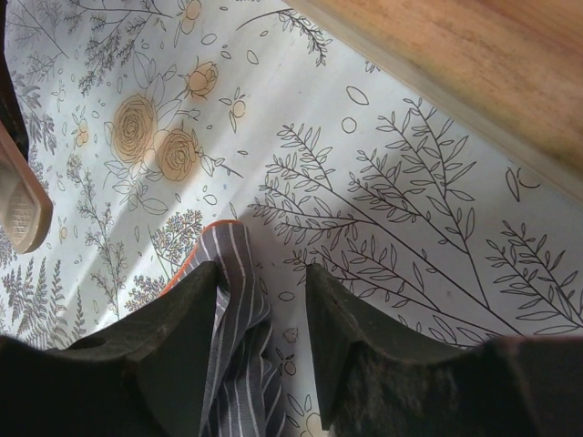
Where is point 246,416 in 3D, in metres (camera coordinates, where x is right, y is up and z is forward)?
(-0.018, -0.079, 0.154)

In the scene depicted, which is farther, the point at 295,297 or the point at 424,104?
the point at 295,297

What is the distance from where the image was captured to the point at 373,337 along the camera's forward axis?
78 mm

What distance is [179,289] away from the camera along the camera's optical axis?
0.357 feet

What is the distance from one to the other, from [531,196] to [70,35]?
28.5cm

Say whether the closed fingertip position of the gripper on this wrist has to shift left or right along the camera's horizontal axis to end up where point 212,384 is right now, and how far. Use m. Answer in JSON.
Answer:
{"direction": "left", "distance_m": 0.019}

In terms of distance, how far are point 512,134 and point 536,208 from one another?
4.9 centimetres

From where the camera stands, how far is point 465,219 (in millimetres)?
133

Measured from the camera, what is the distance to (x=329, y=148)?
0.158 m

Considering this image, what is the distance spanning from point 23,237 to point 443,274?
0.421ft

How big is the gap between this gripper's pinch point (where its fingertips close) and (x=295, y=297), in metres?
0.024

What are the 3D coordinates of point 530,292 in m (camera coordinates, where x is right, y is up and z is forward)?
(0.072, -0.022, 0.123)

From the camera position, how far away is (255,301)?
161 millimetres

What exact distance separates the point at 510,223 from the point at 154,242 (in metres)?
0.164

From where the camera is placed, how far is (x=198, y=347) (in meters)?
0.101

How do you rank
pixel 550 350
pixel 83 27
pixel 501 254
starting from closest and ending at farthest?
pixel 550 350 → pixel 501 254 → pixel 83 27

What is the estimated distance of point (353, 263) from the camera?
5.96 inches

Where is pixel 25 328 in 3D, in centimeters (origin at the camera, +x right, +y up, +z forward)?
(-19.8, -8.2, 27.7)

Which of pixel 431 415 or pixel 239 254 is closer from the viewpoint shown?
pixel 431 415

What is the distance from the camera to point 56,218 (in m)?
0.260

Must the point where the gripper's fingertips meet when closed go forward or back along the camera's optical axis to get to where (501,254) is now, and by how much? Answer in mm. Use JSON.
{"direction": "back", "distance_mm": 21}

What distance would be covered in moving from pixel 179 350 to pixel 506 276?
0.101 metres

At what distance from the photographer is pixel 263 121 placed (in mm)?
174

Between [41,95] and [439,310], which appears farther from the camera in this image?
[41,95]

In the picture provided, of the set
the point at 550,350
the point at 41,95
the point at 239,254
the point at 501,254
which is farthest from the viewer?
the point at 41,95

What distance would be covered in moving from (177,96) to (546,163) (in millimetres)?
171

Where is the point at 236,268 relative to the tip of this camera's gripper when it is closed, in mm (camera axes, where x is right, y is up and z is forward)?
(-10, -1, 10)
